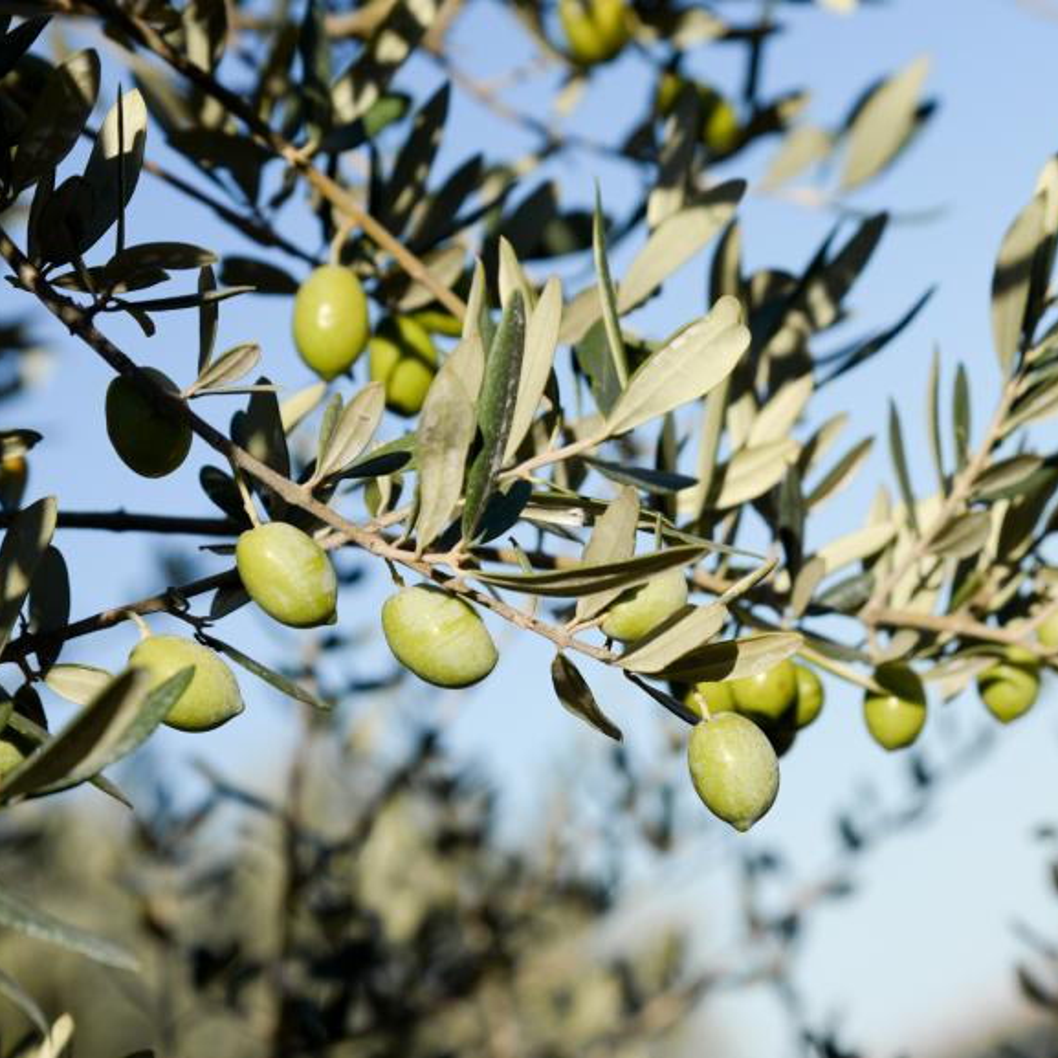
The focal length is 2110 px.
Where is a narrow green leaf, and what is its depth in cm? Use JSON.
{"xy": [595, 573], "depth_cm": 38.5}
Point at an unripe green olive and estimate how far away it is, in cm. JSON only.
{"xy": [734, 769], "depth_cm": 40.6}
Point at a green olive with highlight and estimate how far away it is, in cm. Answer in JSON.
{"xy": [439, 637], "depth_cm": 39.0}
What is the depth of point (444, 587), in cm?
40.0
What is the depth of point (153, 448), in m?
0.422
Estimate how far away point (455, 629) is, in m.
0.390
